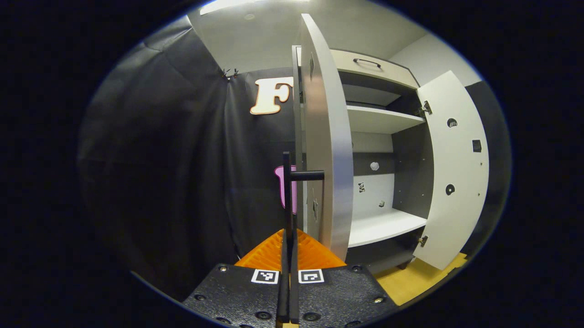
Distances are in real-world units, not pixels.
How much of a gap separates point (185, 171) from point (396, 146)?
89.1 centimetres

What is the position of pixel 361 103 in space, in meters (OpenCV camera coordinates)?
(0.316, -0.328, 0.554)

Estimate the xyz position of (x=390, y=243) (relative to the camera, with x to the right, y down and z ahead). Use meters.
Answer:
(0.486, 0.435, 0.499)

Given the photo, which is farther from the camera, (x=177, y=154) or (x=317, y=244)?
(x=177, y=154)

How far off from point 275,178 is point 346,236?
61.7cm

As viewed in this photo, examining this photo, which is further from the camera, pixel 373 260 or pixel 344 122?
pixel 373 260

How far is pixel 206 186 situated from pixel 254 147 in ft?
1.03

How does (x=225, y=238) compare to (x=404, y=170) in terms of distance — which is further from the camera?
(x=225, y=238)

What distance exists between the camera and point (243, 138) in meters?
0.70

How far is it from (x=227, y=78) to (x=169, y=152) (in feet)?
2.24

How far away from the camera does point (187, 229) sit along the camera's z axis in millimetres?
407

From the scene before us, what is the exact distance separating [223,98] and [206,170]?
0.49 m

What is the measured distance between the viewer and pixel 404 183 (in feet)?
1.59

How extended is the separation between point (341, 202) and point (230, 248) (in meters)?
0.83

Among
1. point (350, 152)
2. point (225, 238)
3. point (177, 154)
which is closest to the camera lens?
point (350, 152)

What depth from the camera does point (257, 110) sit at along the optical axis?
0.69 m

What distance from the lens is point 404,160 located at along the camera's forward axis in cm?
47.9

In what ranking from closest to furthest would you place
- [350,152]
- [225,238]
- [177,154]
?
[350,152], [177,154], [225,238]

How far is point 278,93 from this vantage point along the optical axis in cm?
68.8

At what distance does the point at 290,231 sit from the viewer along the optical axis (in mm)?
116

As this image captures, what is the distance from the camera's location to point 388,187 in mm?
564

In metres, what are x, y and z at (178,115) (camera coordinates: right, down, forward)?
(-0.437, -0.221, 0.402)

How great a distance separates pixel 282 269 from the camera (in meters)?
0.07
